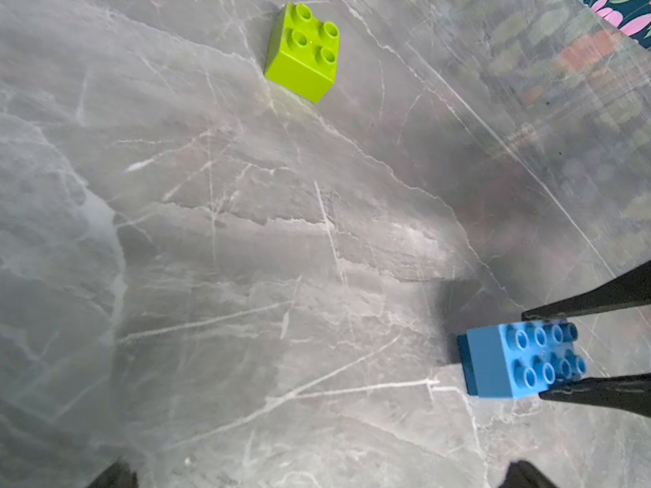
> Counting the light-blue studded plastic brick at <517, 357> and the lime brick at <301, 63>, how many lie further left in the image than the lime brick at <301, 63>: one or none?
None.
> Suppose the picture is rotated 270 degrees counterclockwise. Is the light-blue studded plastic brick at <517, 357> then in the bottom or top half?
Bottom.
